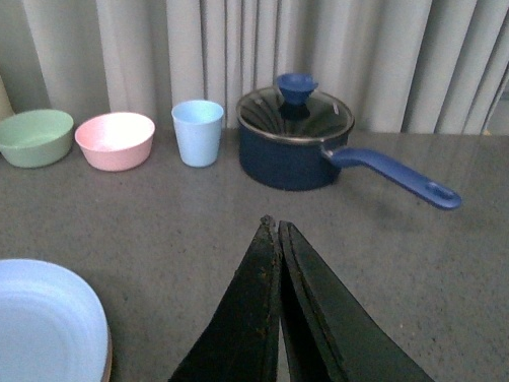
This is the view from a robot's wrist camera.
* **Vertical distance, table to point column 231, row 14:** 202 mm.
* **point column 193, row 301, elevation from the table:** 0 mm.
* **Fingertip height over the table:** 276 mm.
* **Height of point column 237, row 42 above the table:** 158 mm.
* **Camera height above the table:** 347 mm.
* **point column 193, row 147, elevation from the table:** 37 mm.
